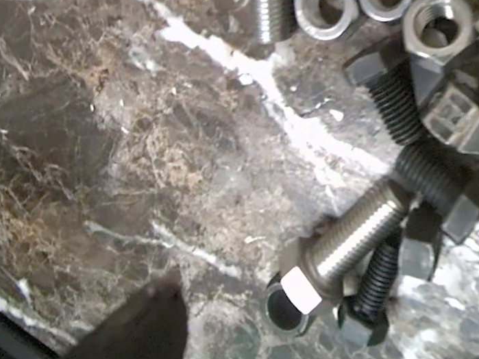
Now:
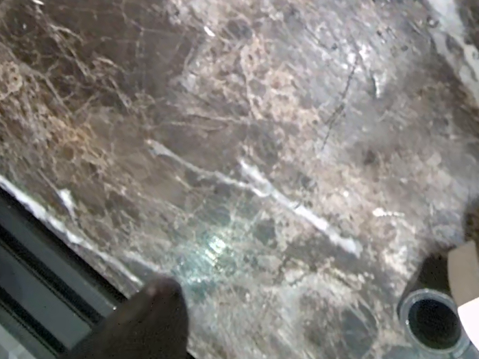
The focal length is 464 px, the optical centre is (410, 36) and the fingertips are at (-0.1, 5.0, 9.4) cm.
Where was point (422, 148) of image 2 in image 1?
[269, 184]
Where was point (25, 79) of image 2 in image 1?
out of view
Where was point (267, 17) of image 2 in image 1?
[162, 112]
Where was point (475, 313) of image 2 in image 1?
[292, 284]
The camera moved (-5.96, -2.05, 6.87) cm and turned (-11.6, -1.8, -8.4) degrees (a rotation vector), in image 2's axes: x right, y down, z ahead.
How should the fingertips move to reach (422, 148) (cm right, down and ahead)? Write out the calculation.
Match in image 1: (269, 184)
Lens distortion: small
With the camera's turn undone = (269, 184) rotated by (11.6, 1.8, 8.4) degrees = (277, 65)
Parallax in x = 277 - 422 = -145 px
Pixels from centre = 277 - 410 = -133 px
Depth = (focal length × move right - pixels from centre × move ahead) / parallax = (464 × (-5.96) - (-133) × 6.87) / (-145) = (-2765.44 - (-913.71)) / (-145) = -1851.73 / (-145) = 12.8 cm
Right of the camera ≈ 0.3 cm
Down from the camera ≈ 2.9 cm
Offset = (right, down, depth) - fingertips = (0.3, 2.9, 12.8) - (-0.1, 5.0, 9.4) = (0.4, -2.1, 3.4) cm
If I closed now, would that point be between the fingertips? no
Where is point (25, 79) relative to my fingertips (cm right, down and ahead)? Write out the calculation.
Match in image 1: out of view, so can't triangulate
Estimated depth ≈ 17.5 cm
Right of the camera = (x - centre x) × depth / focal length = (25 - 410) × 17.5 / 464 = -14.5 cm
Down from the camera = (y - centre y) × depth / focal length = (79 - 36) × 17.5 / 464 = 1.6 cm
Offset = (right, down, depth) - fingertips = (-14.5, 1.6, 17.5) - (-0.1, 5.0, 9.4) = (-14.4, -3.4, 8.1) cm
If I closed now, would that point be between the fingertips? no
